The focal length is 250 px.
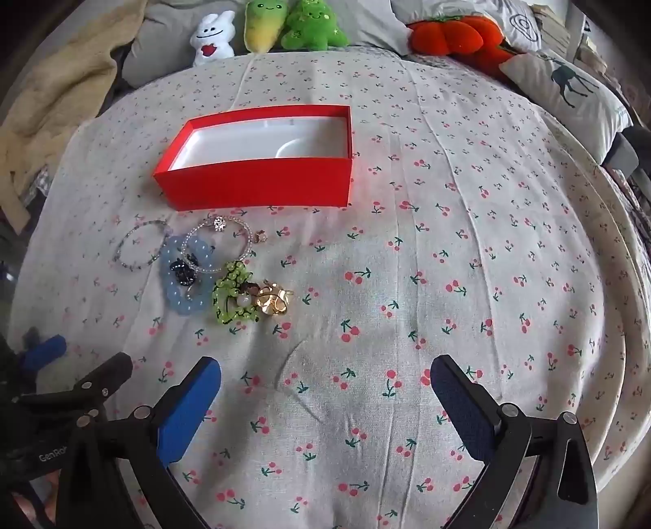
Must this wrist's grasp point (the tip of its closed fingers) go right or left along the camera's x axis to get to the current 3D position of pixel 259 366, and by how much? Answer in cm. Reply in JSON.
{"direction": "left", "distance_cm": 4.5}

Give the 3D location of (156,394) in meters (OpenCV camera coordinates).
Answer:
(-0.125, 0.079, 0.140)

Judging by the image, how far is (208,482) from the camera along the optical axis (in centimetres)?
11.1

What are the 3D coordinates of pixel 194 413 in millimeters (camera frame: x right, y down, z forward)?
(-48, 46, 74)

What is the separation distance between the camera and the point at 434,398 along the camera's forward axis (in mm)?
141

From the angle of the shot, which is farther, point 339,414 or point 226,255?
point 226,255

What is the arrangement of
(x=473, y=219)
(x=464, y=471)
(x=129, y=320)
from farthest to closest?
1. (x=473, y=219)
2. (x=129, y=320)
3. (x=464, y=471)

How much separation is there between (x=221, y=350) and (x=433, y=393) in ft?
0.480

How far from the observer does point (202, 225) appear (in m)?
0.209

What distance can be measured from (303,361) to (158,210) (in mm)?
218

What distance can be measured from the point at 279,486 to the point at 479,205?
297 millimetres

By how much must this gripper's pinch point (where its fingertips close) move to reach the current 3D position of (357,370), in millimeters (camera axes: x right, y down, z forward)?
(18, 16, 22)

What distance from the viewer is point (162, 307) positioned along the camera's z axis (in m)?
0.174

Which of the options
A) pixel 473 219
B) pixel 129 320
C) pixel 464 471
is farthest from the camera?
pixel 473 219

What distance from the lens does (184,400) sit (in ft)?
0.227

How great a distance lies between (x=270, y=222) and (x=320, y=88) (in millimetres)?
264

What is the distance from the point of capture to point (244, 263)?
0.190 meters

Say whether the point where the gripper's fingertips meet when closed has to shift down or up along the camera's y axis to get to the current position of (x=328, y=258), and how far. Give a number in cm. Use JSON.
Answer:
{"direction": "up", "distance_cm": 5.8}

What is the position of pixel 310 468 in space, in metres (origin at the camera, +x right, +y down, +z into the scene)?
(-0.010, 0.111, 0.124)

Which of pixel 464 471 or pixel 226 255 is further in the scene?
pixel 226 255

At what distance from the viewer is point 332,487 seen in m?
0.118

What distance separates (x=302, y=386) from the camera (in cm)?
14.5

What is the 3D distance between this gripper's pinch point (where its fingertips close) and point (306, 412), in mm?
42

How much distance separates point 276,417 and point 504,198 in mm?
314

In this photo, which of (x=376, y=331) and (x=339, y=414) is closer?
(x=339, y=414)

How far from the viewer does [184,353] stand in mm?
158

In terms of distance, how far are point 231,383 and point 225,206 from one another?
15.9cm
